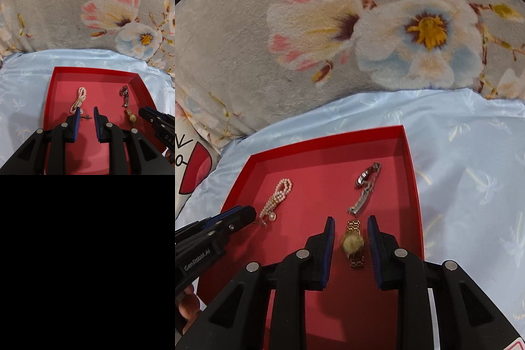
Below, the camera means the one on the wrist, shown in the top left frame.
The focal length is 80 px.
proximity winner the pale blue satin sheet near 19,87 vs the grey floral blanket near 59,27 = pale blue satin sheet
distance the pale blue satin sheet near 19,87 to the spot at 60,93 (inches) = 5.0
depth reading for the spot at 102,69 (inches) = 7.9
